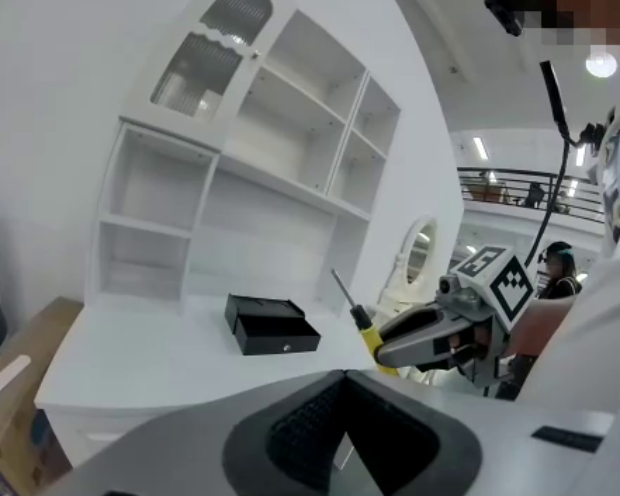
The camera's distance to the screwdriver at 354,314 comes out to 202 mm.
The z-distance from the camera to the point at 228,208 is 855 mm.
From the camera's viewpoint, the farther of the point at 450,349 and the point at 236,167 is the point at 236,167.
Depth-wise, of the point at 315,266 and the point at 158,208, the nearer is the point at 158,208.
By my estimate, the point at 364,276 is 1372 mm from the camera.
